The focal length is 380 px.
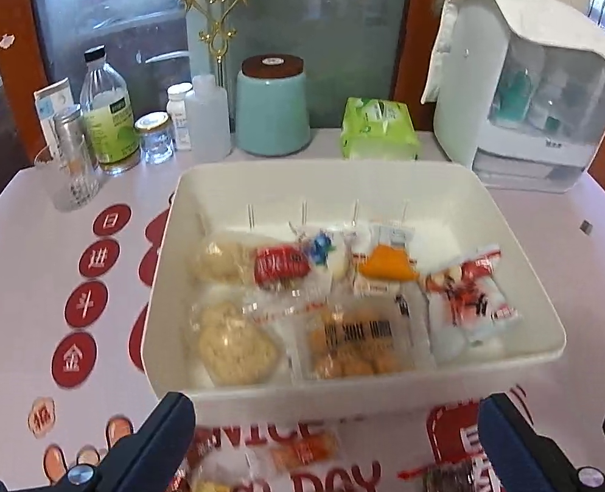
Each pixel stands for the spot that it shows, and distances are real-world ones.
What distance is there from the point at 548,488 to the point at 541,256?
44.7 centimetres

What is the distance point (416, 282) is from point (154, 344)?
0.222m

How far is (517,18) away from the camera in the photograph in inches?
12.60

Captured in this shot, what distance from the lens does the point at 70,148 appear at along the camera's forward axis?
47.3 centimetres

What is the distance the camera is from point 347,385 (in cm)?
21.1

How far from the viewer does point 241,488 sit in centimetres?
23.5

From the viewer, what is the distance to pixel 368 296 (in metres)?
0.312

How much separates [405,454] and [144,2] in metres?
0.657

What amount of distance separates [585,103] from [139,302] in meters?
0.639

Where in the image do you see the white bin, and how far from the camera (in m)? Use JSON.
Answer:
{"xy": [528, 284], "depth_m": 0.282}

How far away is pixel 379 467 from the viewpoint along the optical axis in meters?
0.247

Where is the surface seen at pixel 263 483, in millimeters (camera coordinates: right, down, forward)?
(-32, 175, 239)

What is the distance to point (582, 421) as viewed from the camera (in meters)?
0.259

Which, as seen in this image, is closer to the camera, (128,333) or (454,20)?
(128,333)

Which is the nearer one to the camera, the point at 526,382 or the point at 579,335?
the point at 526,382

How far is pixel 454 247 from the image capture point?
41.3cm

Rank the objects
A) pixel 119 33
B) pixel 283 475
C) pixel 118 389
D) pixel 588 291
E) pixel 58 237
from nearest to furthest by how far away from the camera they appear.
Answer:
pixel 283 475 < pixel 118 389 < pixel 588 291 < pixel 58 237 < pixel 119 33

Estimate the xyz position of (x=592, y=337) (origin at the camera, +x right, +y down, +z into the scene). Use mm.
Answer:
(334, 95, 328)
